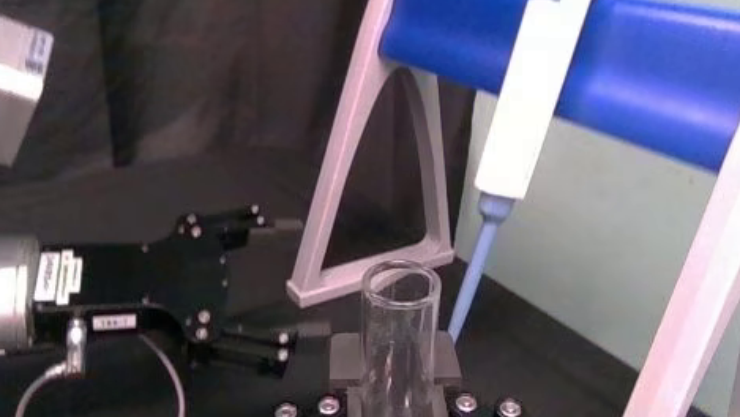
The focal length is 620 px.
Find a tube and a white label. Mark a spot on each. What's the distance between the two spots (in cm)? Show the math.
Tube: at (399, 289), depth: about 14.5 cm
White label: at (46, 289), depth: about 30.5 cm
Difference in the image plane: about 16.4 cm
Depth difference = 30.5 - 14.5 = 16.0 cm
Straight-line distance = sqrt(difference in the image plane^2 + depth difference^2) = sqrt(16.4^2 + 16.0^2) = 22.9 cm
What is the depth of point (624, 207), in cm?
76.7
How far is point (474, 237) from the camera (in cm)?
99.9
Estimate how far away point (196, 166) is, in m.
0.759
